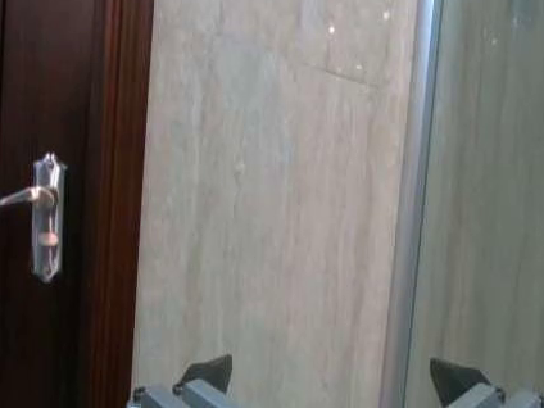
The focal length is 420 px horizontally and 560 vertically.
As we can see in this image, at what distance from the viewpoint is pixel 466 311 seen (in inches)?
27.07

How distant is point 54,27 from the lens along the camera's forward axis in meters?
0.65

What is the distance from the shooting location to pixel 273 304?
720 mm

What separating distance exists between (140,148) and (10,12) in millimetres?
237

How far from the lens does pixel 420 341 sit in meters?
0.77

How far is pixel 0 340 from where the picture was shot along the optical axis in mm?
641

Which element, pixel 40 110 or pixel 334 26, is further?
pixel 334 26

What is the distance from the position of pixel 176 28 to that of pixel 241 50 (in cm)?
10.2

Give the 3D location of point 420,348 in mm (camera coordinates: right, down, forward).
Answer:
(285, 206, 765)

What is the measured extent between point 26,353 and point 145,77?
359mm

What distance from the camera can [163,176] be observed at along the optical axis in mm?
638

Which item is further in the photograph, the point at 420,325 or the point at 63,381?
the point at 420,325

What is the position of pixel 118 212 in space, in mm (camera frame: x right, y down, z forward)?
(-209, 9, 600)

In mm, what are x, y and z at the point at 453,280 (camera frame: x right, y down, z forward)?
(328, 102, 717)

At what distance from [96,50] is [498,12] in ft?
2.12

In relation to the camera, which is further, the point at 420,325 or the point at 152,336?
the point at 420,325

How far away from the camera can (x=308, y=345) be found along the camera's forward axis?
0.76 meters

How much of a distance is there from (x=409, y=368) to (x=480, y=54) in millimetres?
455

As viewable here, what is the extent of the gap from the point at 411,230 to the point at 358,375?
239mm

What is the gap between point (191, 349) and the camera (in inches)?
26.22

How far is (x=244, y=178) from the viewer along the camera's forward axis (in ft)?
2.26
